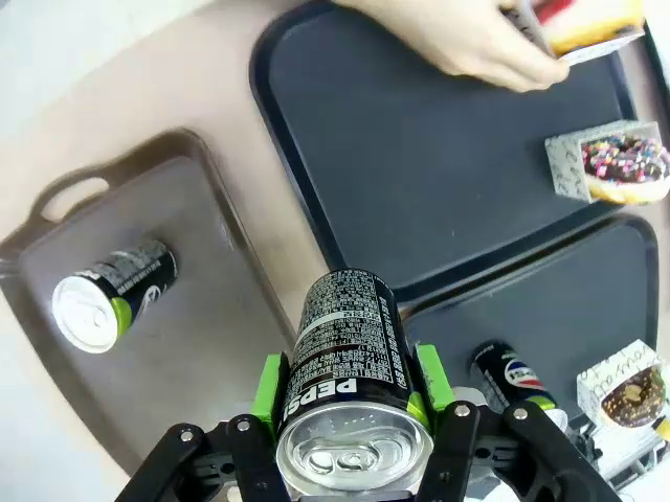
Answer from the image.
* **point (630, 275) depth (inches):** 13.4
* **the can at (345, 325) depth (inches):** 5.3
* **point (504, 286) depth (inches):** 13.1
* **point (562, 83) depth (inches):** 10.8
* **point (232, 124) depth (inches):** 10.9
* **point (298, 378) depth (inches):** 4.6
